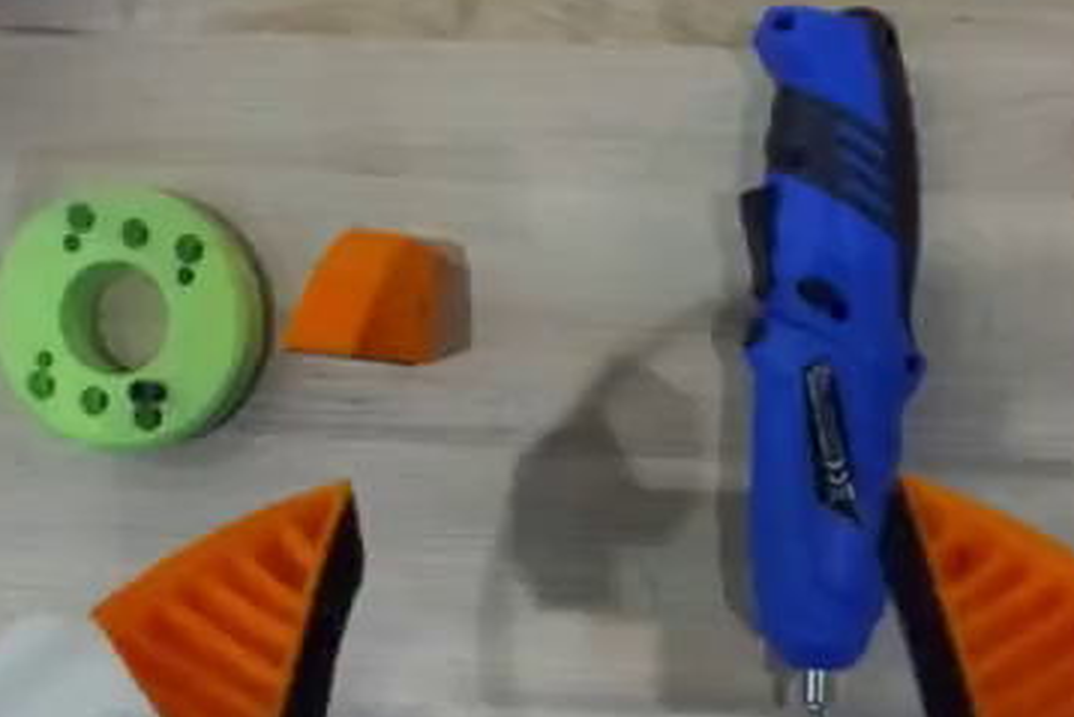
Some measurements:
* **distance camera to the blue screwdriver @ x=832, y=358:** 32.9 centimeters
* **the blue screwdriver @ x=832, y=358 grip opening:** 5.4 centimeters
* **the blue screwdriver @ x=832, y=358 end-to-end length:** 20.0 centimeters
